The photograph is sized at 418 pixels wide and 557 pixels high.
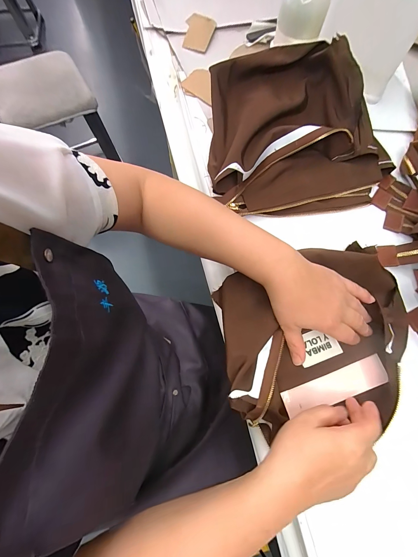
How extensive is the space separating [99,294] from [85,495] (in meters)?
0.171

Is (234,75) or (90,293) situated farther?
(234,75)

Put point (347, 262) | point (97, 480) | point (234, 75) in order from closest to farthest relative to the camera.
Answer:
point (97, 480), point (347, 262), point (234, 75)

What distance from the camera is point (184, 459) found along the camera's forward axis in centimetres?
43.6

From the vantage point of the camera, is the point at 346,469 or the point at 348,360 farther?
the point at 348,360

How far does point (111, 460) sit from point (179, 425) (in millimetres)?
251

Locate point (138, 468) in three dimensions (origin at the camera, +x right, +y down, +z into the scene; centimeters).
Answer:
(-7.5, 20.3, 27.2)

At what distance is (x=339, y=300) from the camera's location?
30.7cm

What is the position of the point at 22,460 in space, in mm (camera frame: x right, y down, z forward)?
(-130, 126, 177)

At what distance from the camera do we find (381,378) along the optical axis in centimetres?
34.3

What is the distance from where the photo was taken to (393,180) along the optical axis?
1.442 ft

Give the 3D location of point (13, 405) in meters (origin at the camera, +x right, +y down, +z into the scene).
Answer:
(-0.137, 0.089, 0.179)

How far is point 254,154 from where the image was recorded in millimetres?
382

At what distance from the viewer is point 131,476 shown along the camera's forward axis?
0.847ft

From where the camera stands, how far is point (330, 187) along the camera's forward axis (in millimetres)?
416

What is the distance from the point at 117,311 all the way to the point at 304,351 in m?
0.238

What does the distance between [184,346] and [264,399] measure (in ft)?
0.767

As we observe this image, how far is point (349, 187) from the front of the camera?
420mm

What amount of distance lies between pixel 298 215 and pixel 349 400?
0.273 metres

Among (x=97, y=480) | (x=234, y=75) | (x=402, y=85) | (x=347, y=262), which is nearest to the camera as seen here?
(x=97, y=480)

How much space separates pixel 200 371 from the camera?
52.4 cm

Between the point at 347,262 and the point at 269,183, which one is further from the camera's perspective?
the point at 269,183

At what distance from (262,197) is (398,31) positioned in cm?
34.2
